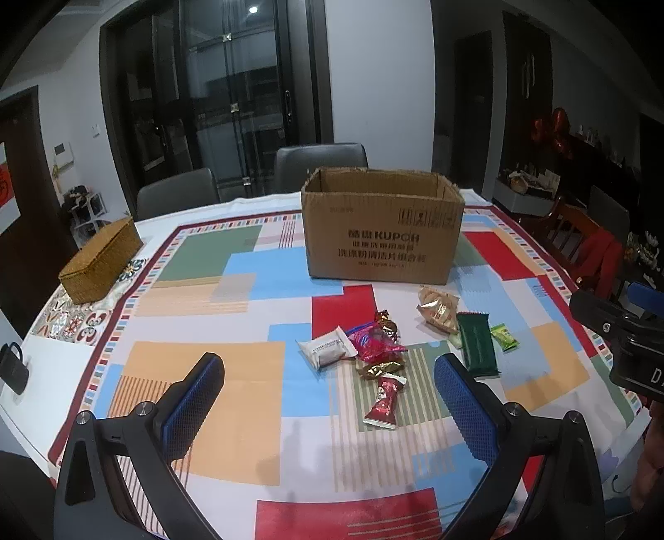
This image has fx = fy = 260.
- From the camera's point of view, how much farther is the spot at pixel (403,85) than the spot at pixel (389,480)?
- about 86.5 cm
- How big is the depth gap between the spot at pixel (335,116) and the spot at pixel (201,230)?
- about 56.6 cm
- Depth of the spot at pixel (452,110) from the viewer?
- about 261.9 cm
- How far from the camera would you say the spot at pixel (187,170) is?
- about 149.9 cm
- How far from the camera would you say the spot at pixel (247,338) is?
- about 34.2 cm
